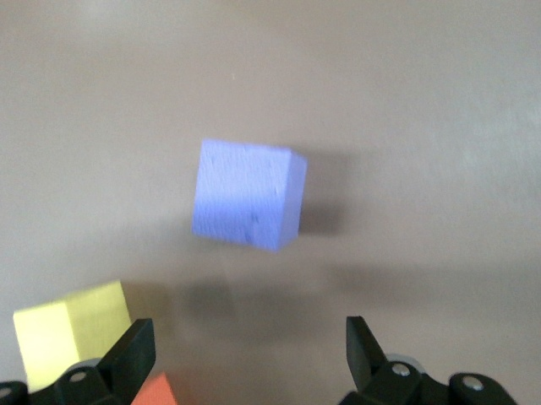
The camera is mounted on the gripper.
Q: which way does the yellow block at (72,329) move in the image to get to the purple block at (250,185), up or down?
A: up
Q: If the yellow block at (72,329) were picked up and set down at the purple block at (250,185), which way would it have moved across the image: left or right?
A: right
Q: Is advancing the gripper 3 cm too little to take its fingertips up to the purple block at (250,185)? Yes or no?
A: yes
